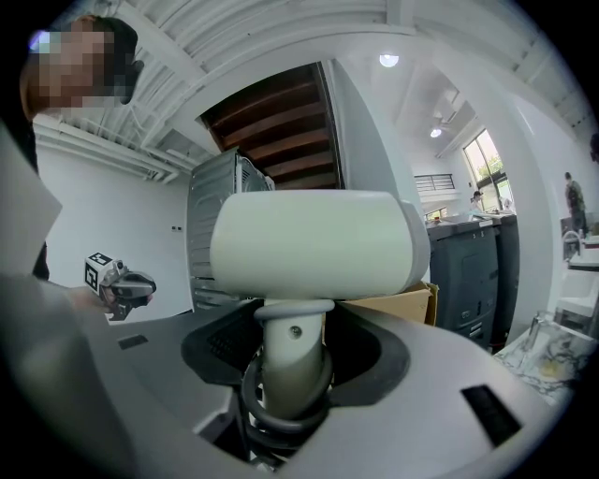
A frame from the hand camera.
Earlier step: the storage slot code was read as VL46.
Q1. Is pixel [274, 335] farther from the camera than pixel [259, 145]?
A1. no

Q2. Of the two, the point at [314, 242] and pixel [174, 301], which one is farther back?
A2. pixel [174, 301]

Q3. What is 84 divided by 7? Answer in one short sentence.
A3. 84 divided by 7 is 12.

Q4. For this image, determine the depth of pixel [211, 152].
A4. 152.4 cm

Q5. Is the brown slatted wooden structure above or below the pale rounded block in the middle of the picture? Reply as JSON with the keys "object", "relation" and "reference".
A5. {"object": "brown slatted wooden structure", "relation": "above", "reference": "pale rounded block"}

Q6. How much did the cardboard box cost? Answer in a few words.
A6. Can't tell from the photo.

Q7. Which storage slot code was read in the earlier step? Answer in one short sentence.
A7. The storage slot code was VL46.

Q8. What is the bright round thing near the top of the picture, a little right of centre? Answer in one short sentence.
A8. It is a ceiling light.

